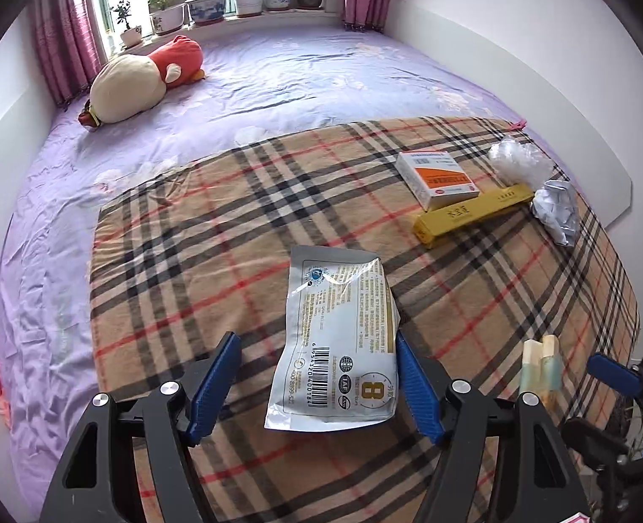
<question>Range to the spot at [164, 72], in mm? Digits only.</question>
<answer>619</answer>
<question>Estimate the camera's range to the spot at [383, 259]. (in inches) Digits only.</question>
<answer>5.9</answer>
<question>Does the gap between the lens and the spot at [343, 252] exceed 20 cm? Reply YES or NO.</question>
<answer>NO</answer>
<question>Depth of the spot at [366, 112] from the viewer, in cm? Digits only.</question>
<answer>68.2</answer>
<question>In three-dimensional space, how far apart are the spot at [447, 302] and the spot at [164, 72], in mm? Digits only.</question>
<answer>1069</answer>
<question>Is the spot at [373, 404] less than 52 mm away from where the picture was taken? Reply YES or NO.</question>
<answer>NO</answer>
